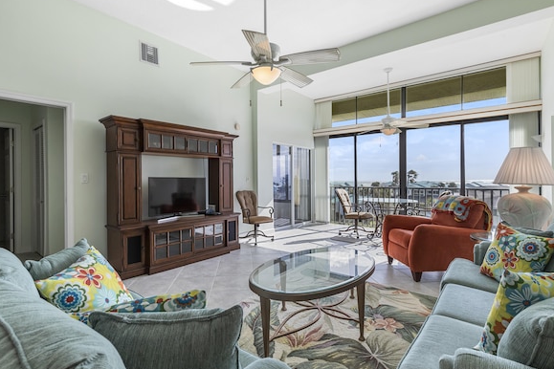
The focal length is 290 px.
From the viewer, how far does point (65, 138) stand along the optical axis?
351 centimetres

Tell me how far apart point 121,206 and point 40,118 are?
2083mm

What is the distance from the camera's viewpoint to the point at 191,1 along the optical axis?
11.3 ft

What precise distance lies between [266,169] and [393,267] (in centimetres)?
316

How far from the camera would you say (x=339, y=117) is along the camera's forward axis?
23.6ft

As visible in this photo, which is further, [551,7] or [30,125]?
[30,125]

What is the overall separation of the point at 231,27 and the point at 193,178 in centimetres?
221

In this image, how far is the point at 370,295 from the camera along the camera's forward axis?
287cm

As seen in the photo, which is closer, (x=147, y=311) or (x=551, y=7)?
(x=147, y=311)

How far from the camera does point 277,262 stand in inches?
102

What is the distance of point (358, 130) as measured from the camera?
665cm

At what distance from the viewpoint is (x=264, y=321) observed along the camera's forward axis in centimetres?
180

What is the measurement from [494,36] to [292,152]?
398 cm

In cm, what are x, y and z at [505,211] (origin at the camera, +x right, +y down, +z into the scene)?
(231, 28, 303)

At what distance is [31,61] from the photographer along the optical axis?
3183 millimetres

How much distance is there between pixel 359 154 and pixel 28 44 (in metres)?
6.06

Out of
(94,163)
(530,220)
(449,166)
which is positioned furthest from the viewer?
(449,166)

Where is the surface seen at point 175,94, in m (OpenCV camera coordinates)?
(-1.58, -1.41, 4.58)

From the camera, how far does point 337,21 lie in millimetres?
3957

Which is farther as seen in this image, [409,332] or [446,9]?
[446,9]

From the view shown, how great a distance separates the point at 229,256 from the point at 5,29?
12.1 ft

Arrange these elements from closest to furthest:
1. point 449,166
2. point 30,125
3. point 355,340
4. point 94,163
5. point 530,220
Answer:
1. point 355,340
2. point 530,220
3. point 94,163
4. point 30,125
5. point 449,166

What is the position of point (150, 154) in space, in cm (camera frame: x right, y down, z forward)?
(-178, -42, 412)
